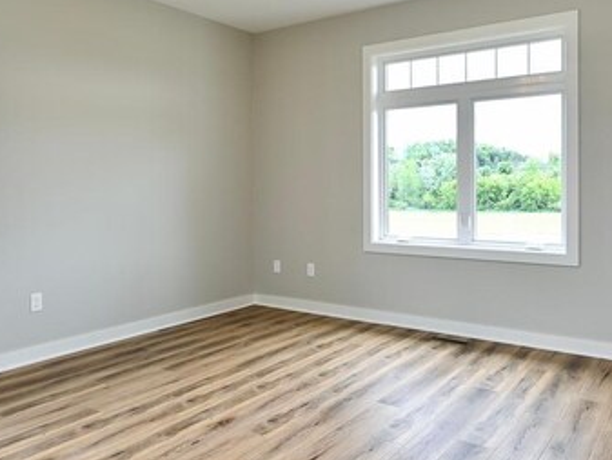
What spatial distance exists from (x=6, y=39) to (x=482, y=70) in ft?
11.5

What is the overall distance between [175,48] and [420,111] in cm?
224

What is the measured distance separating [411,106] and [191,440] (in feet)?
10.7

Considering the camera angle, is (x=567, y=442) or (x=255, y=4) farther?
(x=255, y=4)

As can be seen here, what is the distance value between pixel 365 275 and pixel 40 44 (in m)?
3.19

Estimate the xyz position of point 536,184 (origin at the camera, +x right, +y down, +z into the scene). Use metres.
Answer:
(1.76, -0.35, 4.14)

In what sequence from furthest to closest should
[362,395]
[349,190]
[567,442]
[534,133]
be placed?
[349,190]
[534,133]
[362,395]
[567,442]

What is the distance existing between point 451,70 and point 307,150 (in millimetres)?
1558

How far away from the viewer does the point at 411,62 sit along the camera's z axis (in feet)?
15.6

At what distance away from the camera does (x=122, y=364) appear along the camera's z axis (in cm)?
390

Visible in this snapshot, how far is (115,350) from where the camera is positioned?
14.0 ft

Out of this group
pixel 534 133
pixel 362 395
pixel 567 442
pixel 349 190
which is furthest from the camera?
pixel 349 190

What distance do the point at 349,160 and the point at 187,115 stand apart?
60.6 inches

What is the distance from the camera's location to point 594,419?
290cm

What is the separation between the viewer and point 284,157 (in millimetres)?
5532

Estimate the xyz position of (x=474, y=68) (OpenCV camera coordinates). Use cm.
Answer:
(138, -133, 441)

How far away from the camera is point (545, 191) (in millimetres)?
4100

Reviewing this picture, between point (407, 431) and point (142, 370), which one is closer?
point (407, 431)

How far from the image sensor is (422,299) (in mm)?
4728

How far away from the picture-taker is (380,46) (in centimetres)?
480

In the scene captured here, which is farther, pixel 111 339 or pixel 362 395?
pixel 111 339

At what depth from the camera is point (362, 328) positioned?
15.8ft

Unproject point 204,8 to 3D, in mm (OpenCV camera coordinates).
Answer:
(-894, -1962, 4800)
